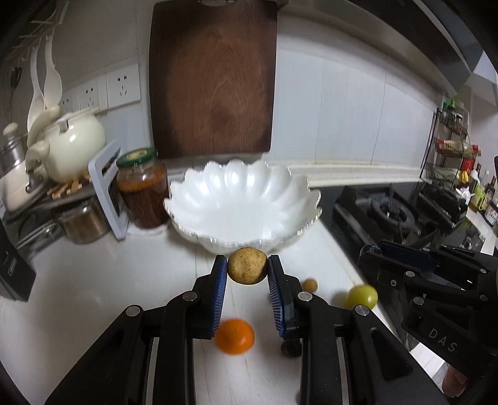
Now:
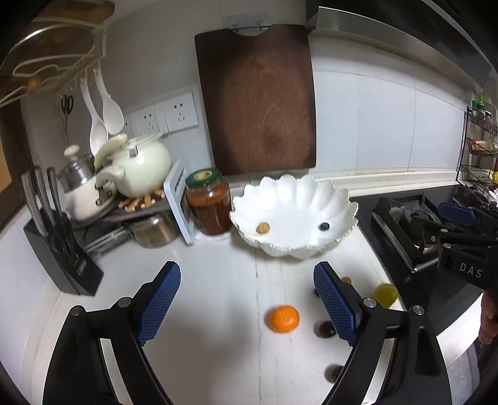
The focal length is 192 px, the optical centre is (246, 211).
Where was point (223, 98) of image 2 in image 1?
[170, 69]
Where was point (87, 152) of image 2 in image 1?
[24, 130]
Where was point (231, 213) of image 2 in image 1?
[166, 201]
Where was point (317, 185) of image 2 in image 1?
[271, 172]
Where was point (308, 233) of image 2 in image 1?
[260, 226]
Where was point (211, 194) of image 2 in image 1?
[143, 177]
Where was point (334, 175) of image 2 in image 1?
[290, 163]
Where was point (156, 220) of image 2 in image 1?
[84, 209]
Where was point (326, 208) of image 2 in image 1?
[281, 198]
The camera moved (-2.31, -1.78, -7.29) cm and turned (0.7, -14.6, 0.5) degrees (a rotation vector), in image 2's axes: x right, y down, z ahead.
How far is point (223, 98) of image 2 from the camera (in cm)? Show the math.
Same point in image 1: (170, 69)
Lens distortion: too large to triangulate
Depth by eye ≈ 39.3 cm
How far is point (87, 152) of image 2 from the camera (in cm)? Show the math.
Same point in image 1: (24, 130)
Lens distortion: too large to triangulate
Depth by eye ≈ 36.1 cm
